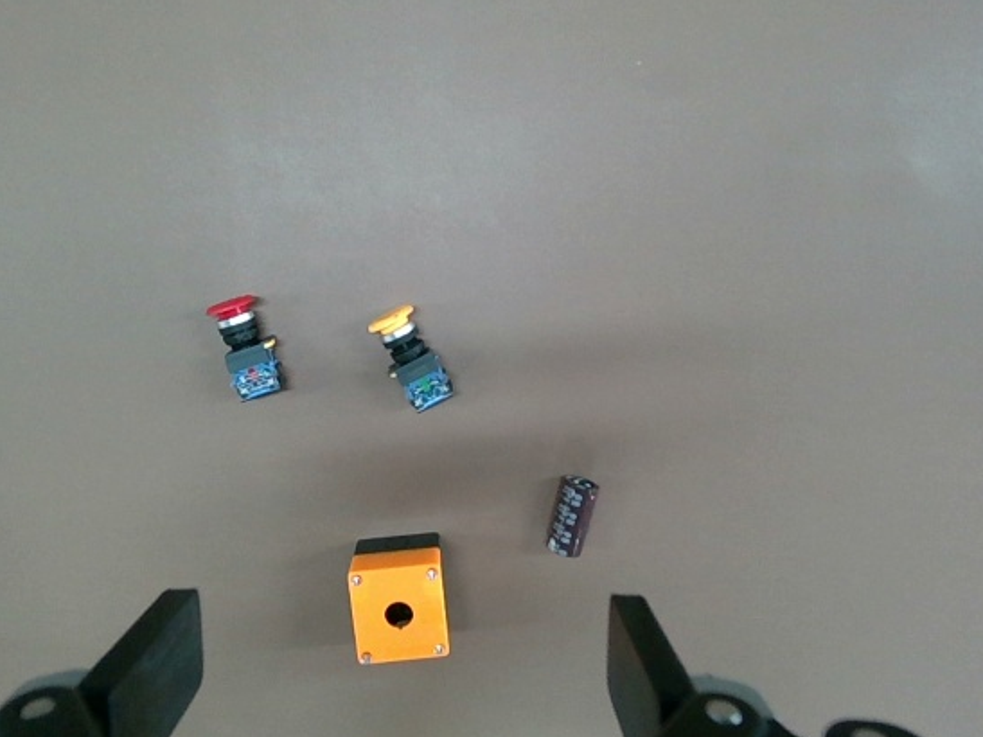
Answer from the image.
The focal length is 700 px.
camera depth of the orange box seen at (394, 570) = 53.2 centimeters
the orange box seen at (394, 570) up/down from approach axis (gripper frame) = 14.4 centimeters down
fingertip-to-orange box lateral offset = 3.4 centimeters to the left
